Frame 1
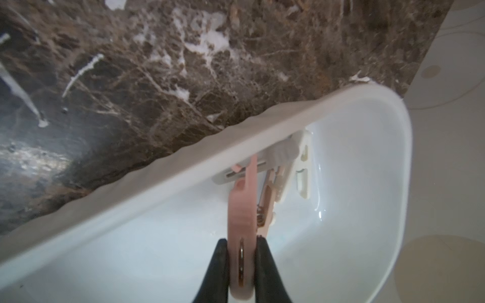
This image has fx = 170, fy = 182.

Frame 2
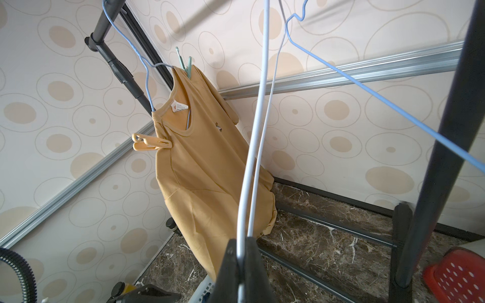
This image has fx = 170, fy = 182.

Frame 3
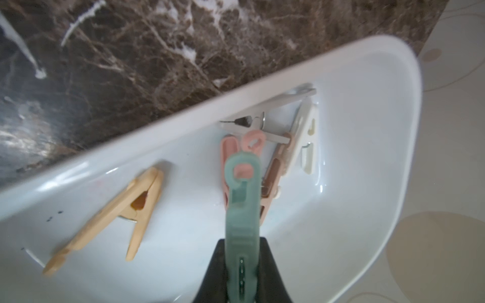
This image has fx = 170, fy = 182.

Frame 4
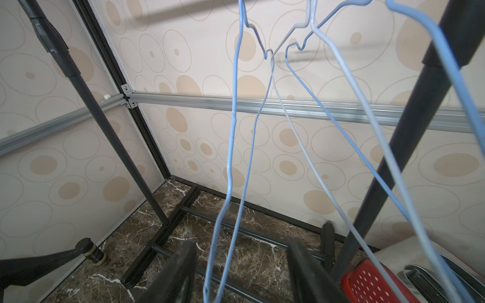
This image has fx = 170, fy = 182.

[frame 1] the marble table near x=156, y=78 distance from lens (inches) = 4
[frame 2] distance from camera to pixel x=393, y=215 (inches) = 19
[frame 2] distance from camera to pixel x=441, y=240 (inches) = 17
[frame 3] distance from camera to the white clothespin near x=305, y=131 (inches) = 5
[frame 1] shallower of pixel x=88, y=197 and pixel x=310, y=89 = pixel x=88, y=197
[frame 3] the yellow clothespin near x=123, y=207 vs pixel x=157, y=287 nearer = yellow clothespin near x=123, y=207
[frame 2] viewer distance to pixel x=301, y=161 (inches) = 25
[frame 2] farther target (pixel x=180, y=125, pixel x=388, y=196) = pixel x=388, y=196
